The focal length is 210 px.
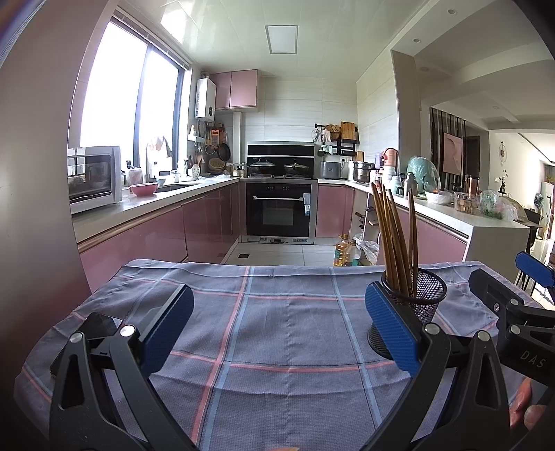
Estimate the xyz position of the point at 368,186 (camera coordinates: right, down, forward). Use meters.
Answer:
(0.848, -0.365, 1.891)

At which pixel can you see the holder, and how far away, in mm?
(421,305), 179 mm

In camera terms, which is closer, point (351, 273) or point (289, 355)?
point (289, 355)

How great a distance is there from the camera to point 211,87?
223.7 cm

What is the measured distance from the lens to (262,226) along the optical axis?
257.4cm

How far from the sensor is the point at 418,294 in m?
0.236

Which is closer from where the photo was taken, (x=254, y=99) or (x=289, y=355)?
(x=289, y=355)

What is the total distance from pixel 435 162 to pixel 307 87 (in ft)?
7.956

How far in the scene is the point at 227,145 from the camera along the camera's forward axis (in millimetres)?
2812

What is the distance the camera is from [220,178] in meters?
2.186

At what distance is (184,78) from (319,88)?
1832 mm

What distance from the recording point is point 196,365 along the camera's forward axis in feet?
0.645

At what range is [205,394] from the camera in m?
0.158

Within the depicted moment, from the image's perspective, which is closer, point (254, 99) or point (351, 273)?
point (351, 273)

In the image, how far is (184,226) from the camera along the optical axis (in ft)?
3.725

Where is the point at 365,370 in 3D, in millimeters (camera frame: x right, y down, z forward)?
(102, 173, 195)

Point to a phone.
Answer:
[99,326]

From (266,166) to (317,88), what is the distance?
1398mm

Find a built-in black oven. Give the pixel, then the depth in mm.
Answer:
[280,215], 2528 mm

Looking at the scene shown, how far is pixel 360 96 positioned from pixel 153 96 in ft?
8.428
